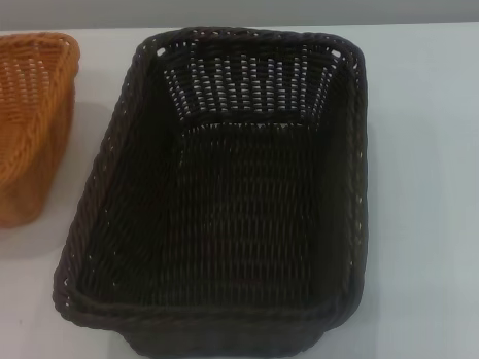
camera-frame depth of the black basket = 38 centimeters
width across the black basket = 20 centimeters
